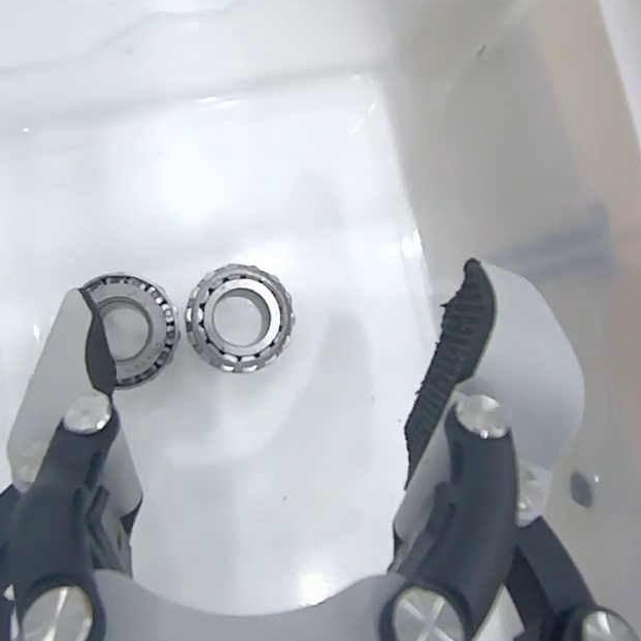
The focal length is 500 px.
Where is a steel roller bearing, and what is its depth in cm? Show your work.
Location: (237, 313)
Edge pixels: (239, 264), (239, 372)
Apparent size = 372 - 264 = 108 px
Actual size ≈ 3.6 cm
Depth = focal length × actual size / apparent size = 500 × 3.6 / 108 = 16.7 cm
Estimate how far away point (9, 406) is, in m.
0.169
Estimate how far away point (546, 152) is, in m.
0.119
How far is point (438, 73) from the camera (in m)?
0.157
